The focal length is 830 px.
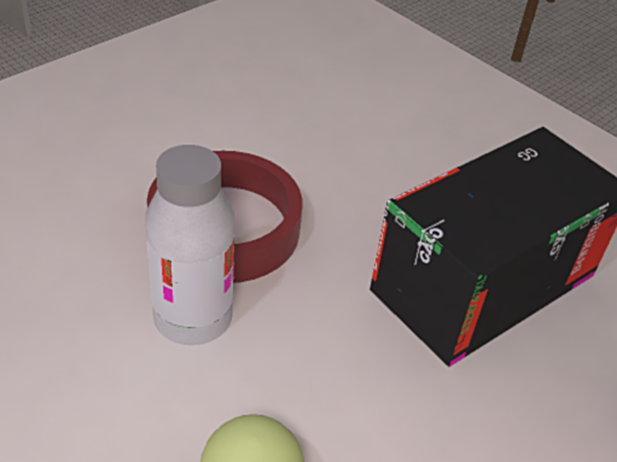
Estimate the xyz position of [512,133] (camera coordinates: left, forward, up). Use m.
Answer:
(-0.149, 0.606, 0.071)

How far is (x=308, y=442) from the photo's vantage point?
0.408m

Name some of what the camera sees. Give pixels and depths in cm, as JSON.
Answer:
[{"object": "bottle", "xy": [190, 247], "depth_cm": 39.3}, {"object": "box", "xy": [495, 241], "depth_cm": 41.7}]

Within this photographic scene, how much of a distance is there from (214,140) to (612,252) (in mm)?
272

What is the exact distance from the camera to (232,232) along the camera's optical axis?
16.11 inches

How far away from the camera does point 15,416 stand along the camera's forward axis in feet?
1.329

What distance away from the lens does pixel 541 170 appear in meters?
0.461

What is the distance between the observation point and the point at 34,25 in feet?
7.131

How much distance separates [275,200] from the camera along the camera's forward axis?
52.6cm

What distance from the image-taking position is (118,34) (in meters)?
2.176

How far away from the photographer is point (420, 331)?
0.456 metres

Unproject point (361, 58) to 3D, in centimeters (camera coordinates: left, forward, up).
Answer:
(-4.2, 66.3, 13.7)

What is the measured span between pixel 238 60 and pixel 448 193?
0.876ft

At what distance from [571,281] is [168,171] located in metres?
0.249
